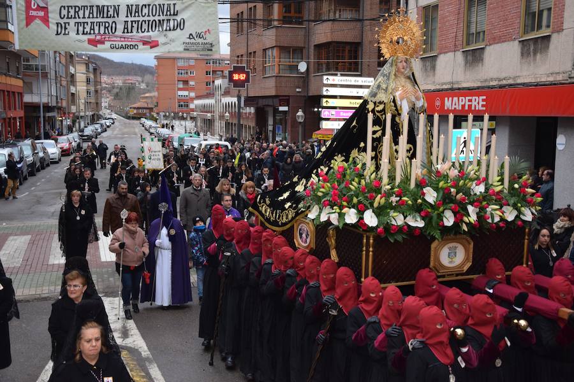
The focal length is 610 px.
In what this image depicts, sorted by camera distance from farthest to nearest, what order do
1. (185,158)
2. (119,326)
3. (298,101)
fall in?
1. (298,101)
2. (185,158)
3. (119,326)

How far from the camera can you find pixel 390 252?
572cm

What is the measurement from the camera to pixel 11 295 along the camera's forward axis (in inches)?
256

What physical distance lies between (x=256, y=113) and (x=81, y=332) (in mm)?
44251

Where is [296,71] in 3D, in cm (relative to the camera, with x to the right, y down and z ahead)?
(58, -749, 3803)

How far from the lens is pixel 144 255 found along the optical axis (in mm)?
8922

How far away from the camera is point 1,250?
43.4ft

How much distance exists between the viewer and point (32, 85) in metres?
57.5

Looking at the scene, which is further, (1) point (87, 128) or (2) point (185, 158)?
(1) point (87, 128)

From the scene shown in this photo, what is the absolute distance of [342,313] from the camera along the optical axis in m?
5.75

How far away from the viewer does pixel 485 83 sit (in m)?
17.2

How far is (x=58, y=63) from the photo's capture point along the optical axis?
7362 centimetres

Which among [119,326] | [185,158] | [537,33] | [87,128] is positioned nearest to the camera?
[119,326]

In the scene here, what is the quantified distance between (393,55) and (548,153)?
38.7 feet

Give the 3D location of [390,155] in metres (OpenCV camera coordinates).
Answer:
(1.14, -0.39, 6.68)

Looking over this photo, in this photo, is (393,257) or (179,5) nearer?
(393,257)

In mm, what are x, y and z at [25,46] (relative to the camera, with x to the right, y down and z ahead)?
(-4910, -2709, 11391)

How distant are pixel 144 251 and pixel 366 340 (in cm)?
458

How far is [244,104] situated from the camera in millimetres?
45906

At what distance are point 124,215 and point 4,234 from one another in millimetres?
7747

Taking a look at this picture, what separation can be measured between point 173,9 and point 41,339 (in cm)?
660

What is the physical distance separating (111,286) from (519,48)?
464 inches

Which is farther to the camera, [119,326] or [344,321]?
[119,326]
